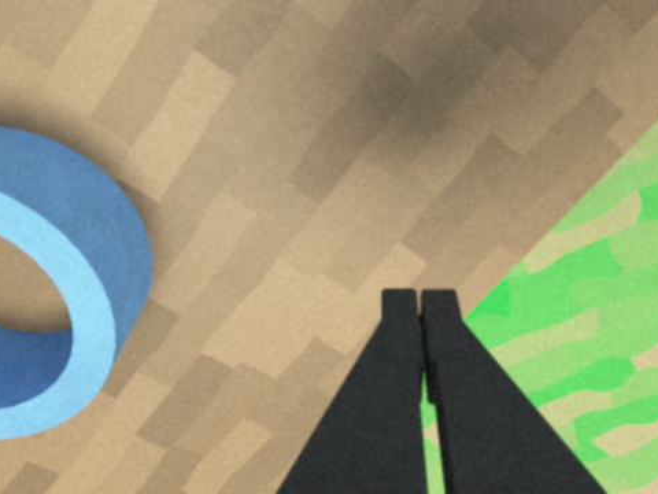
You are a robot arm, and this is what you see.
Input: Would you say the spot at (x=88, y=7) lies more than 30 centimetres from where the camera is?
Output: Nope.
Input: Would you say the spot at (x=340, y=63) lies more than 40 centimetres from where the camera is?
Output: Nope.
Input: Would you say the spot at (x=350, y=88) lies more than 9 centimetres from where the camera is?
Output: Yep.
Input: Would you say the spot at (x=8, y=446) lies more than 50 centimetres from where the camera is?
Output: Nope.
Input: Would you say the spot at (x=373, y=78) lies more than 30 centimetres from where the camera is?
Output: Nope.
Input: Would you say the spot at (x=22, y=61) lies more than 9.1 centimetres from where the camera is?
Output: Yep.
